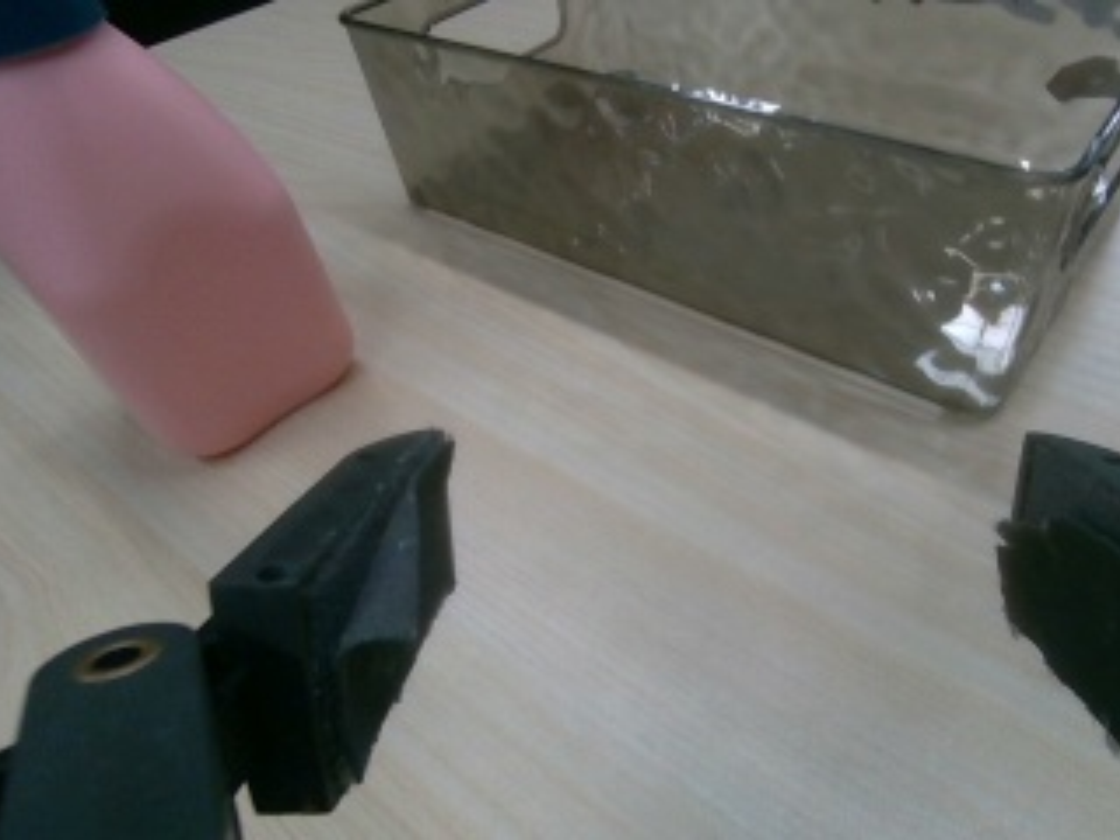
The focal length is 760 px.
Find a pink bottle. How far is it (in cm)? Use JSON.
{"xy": [145, 246], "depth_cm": 18.6}
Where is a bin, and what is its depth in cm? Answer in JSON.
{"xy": [757, 173], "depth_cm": 20.5}
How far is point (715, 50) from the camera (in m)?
0.364
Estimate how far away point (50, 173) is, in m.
0.173
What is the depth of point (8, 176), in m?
0.172
